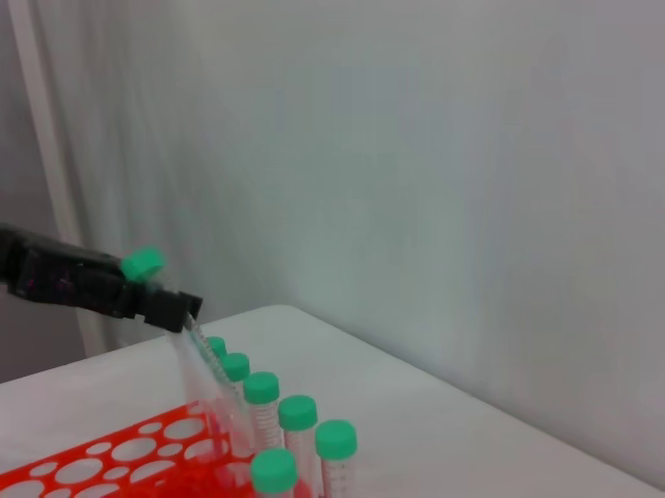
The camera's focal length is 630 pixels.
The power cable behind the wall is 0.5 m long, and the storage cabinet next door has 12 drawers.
distance from camera to the spot at (159, 384), in centimeters? A rough figure will do. Don't use digits. Answer: Fifty-four centimetres.
Tell me how far into the scene the spot at (405, 421) sits, measured from the camera. [centimeters] A rough figure will do. Don't use digits. Answer: Forty-seven centimetres.
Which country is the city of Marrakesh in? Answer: Marrakesh is in Morocco.
From where the camera is, is the spot at (413, 37) the more distant one compared to the rack at (114, 461)? Reply YES or NO. Answer: YES.
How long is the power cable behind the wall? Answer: The power cable is 0.5 m long.
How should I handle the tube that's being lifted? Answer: Grip gently and keep it upright.
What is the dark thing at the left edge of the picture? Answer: It looks like a black robotic gripper holding a capped tube.
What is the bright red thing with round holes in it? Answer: It is a rack for holding tubes.
